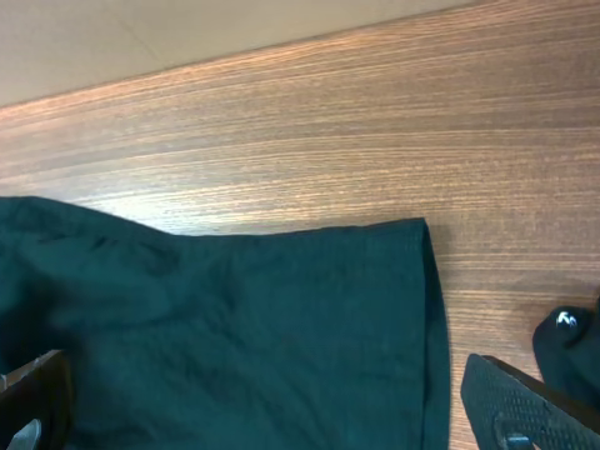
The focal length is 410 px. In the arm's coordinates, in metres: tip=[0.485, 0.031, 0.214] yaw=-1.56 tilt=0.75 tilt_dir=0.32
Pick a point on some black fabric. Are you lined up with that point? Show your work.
Black fabric: at (249, 341)
Where the gripper would land if lowered vertically: (360, 352)
Offset right in the image ≈ -0.088 m
Offset up in the image ≈ 0.007 m
Image right, in the arm's axes = (cos(yaw), sin(yaw)) = (cos(-1.56), sin(-1.56)) = (0.011, -1.000)
Image up, in the arm's axes = (-sin(yaw), cos(yaw)) = (1.000, 0.011)
Move = offset right * image right + offset up * image up = -0.088 * (0.011, -1.000) + 0.007 * (1.000, 0.011) = (0.006, 0.088) m
New position = tip + move = (0.485, 0.031) + (0.006, 0.088) = (0.491, 0.119) m
Length of the move = sqrt(0.006^2 + 0.088^2) = 0.088 m
Lined up (within 0.02 m)? 0.088 >= 0.02, so no
